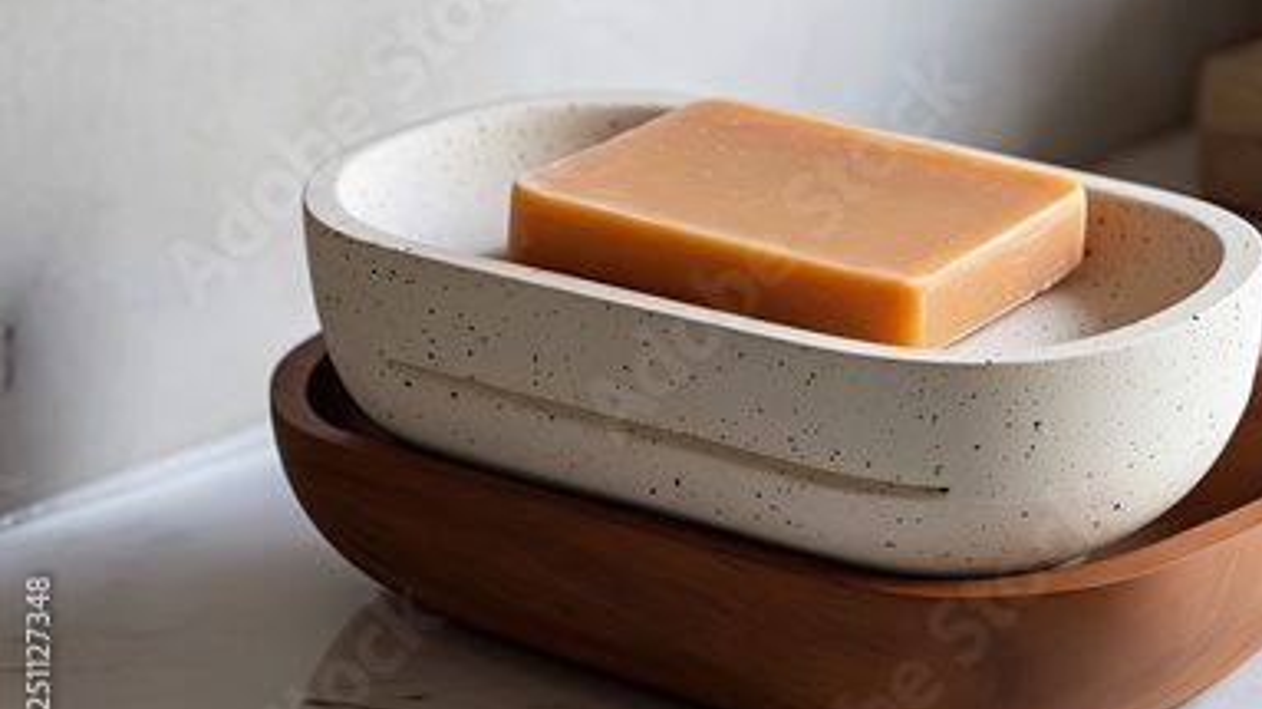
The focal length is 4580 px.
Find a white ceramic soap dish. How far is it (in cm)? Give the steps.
Position in the image: (782, 394)
Edge pixels: (314, 288), (1230, 433)
Apparent span = √((1230 − 314)² + (433 − 288)²) = 927 px
Real span ≈ 12.8 cm
Depth = focal length × real span / apparent span = 4580 × 12.8 / 927 = 63.2 cm
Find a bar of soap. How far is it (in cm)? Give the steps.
Position in the image: (805, 225)
Edge pixels: (515, 199), (1082, 245)
Apparent span = √((1082 − 515)² + (245 − 199)²) = 569 px
Real span ≈ 8.2 cm
Depth = focal length × real span / apparent span = 4580 × 8.2 / 569 = 66.0 cm
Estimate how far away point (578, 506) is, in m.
0.644
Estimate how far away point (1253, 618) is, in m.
0.648
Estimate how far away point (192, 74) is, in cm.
71.8
